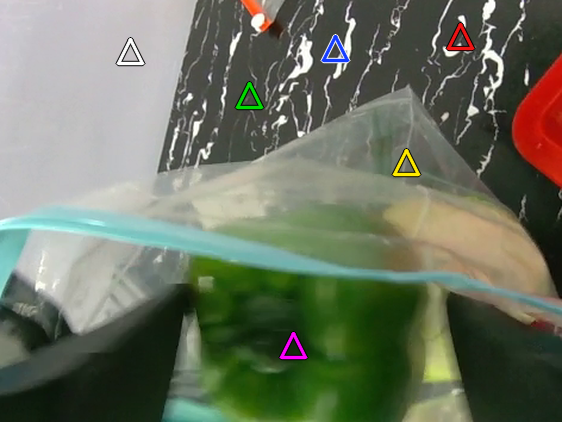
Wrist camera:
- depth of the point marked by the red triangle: 13 inches
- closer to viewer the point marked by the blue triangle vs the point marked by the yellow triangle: The point marked by the yellow triangle
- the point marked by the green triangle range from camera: 20 inches
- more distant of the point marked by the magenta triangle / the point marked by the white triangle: The point marked by the white triangle
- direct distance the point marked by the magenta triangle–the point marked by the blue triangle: 14 inches
